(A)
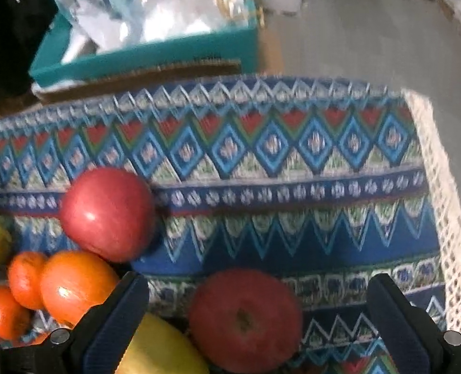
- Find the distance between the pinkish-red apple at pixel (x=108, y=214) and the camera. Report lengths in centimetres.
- 16.7 cm.
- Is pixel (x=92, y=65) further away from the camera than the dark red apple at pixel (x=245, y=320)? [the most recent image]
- Yep.
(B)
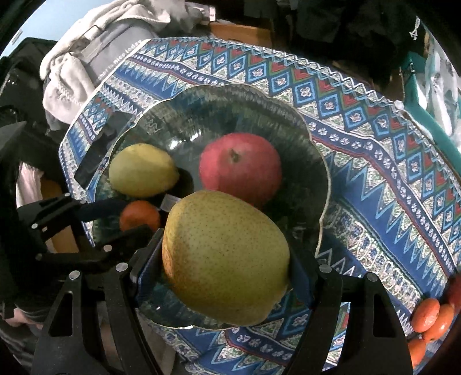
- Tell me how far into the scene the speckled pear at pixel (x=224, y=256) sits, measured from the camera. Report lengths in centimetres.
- 7.7 cm.
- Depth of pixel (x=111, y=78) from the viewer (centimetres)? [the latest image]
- 31.8 cm.
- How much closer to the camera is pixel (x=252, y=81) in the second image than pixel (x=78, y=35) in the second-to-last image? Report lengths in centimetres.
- 21.1 cm.
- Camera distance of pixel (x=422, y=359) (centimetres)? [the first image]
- 5.7 cm.
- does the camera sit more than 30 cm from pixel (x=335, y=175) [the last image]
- Nope.
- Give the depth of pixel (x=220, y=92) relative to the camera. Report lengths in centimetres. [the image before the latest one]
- 25.4 cm.
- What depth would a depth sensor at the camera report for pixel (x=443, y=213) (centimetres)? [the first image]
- 18.7 cm.
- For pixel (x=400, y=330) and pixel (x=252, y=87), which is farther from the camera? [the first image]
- Pixel (x=252, y=87).
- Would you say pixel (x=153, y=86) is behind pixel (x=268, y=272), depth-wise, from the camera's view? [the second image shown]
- Yep.
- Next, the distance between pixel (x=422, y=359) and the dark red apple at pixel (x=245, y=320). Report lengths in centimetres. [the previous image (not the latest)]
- 10.1 cm.
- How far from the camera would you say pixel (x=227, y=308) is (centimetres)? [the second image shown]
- 7.4 cm.
